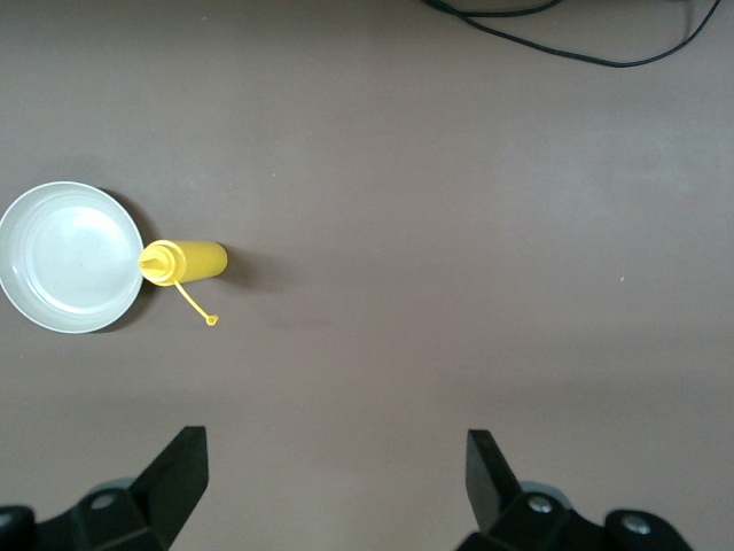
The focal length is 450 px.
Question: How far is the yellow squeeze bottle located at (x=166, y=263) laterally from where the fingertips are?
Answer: left 19.2 centimeters

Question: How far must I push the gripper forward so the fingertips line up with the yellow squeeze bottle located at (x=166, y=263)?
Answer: around 29.2 centimeters

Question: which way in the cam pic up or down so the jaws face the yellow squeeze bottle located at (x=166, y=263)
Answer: up

